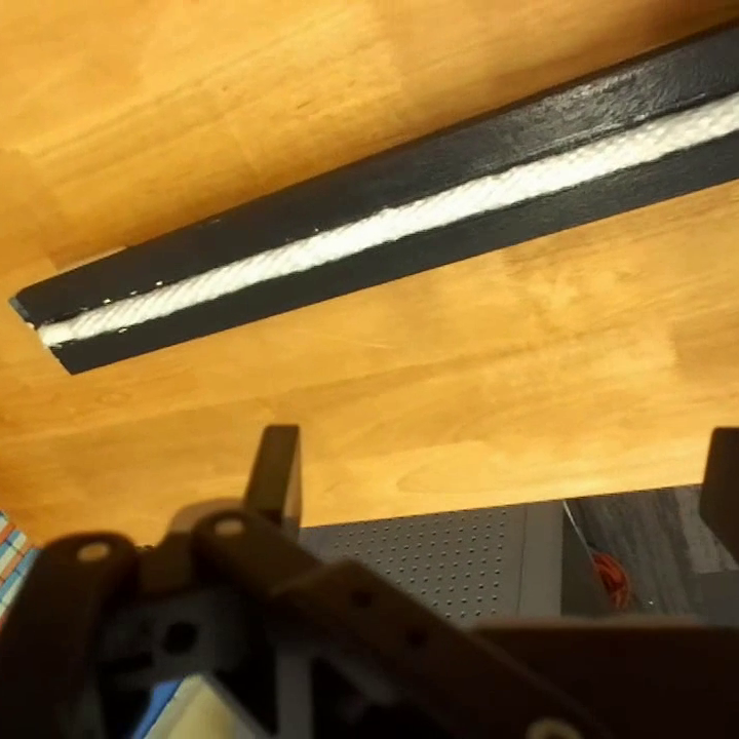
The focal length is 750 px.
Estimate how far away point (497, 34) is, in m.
0.386
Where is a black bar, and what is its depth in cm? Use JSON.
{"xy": [322, 206], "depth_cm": 40.6}
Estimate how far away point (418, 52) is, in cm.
40.1
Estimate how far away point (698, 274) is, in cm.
44.3
